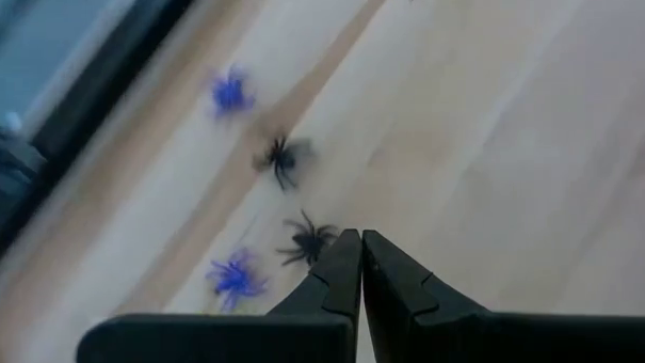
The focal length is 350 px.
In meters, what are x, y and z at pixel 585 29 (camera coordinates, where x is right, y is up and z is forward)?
(0.139, 0.080, 0.178)

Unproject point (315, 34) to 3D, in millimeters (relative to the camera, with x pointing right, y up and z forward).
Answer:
(-4, 83, 197)

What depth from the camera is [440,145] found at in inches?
7.04

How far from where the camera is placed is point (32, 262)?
19.8 centimetres

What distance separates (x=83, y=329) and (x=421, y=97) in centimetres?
22.2

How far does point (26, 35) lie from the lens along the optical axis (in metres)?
0.208

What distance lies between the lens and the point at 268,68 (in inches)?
7.78

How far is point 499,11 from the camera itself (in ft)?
0.608

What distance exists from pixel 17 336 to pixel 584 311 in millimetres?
297

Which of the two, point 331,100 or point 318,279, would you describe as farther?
point 331,100

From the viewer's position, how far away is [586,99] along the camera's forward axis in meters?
0.173

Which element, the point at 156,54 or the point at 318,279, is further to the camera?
the point at 156,54

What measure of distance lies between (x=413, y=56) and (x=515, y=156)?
0.076 meters

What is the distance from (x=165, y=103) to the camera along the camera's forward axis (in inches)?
7.97

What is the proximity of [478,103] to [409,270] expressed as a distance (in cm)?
13.6

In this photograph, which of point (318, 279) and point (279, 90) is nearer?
point (318, 279)

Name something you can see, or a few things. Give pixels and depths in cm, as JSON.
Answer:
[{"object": "black spider trinket", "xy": [307, 240], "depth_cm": 18.0}]

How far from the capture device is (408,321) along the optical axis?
5.9 cm
